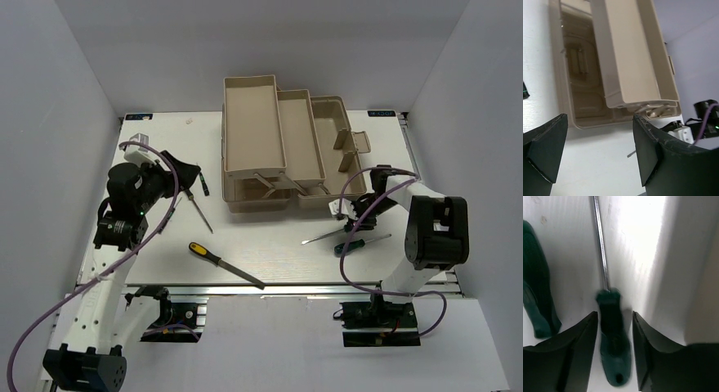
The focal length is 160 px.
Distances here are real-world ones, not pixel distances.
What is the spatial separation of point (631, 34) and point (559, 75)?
0.687 ft

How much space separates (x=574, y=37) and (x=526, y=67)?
19.6 cm

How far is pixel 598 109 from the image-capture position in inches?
19.48

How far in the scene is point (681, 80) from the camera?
923 mm

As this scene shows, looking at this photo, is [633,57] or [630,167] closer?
[633,57]

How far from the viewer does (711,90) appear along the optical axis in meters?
0.82

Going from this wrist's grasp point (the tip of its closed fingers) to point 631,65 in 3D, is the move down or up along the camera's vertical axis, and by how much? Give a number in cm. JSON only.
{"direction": "up", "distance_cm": 8.5}

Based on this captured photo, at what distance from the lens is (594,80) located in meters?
0.51

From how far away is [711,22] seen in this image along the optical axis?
2.744 ft

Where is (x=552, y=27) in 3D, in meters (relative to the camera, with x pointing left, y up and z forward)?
(0.196, 0.202, 0.440)

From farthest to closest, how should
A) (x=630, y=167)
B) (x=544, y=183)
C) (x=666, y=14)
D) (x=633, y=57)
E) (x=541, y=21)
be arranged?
(x=666, y=14)
(x=630, y=167)
(x=541, y=21)
(x=633, y=57)
(x=544, y=183)

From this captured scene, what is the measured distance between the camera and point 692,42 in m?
0.90

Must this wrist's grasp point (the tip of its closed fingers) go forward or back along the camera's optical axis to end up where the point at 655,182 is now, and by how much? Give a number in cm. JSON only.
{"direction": "back", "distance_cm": 6.5}

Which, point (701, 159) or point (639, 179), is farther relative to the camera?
point (639, 179)

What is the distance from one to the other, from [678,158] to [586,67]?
1.561ft

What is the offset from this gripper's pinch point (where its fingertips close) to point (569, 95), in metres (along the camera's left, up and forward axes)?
(0.089, 0.024, 0.181)

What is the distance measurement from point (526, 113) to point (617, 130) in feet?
0.91

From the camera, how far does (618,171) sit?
484 millimetres

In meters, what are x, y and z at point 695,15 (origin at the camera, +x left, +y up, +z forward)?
(-0.351, 0.392, 0.794)

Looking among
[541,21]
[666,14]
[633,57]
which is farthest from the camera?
[666,14]

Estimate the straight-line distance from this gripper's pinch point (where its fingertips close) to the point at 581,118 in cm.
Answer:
31.3

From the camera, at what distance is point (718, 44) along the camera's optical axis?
0.81 metres

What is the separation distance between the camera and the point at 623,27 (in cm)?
35.4

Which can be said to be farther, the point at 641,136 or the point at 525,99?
the point at 525,99

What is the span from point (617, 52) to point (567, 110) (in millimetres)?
165

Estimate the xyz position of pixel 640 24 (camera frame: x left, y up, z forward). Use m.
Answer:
(-0.049, 0.187, 0.416)

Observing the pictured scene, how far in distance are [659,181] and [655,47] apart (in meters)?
0.36
